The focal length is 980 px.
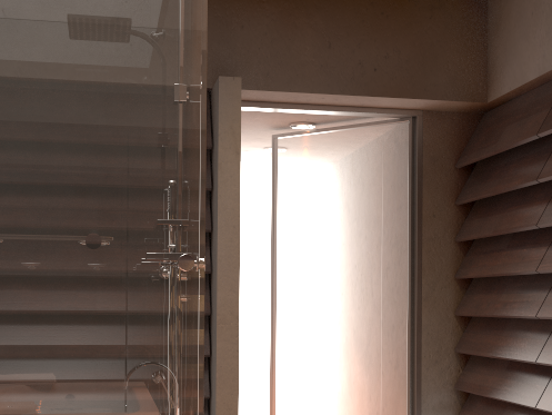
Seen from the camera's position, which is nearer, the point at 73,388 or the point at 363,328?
the point at 73,388

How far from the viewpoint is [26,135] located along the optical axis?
8.35 ft

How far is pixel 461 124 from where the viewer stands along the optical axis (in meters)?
5.12

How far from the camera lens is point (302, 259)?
5.50 metres

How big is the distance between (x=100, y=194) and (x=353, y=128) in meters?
2.94

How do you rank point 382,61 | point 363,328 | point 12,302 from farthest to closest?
point 363,328 > point 382,61 > point 12,302

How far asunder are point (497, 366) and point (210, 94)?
1.88 metres

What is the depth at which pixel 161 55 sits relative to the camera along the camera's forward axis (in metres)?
2.62

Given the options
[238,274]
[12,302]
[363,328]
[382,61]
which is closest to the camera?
[12,302]

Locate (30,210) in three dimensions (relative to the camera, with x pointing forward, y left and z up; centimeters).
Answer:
(253, 62, -1)

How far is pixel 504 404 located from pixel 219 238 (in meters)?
1.55

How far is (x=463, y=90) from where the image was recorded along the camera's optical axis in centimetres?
486

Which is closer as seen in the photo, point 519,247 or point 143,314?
point 143,314

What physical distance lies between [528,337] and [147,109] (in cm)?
232

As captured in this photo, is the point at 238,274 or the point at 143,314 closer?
the point at 143,314

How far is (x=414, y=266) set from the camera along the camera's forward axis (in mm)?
5031

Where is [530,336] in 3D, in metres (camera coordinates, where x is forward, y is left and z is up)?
(4.22, -1.11, -0.56)

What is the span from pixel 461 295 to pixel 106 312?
286 centimetres

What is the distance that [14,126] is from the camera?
8.34 ft

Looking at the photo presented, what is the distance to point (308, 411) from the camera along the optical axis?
538 centimetres

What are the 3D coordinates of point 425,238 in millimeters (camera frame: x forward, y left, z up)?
(5025, -769, -159)

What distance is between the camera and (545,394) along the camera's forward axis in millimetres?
3990

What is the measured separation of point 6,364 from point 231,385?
1.91 m
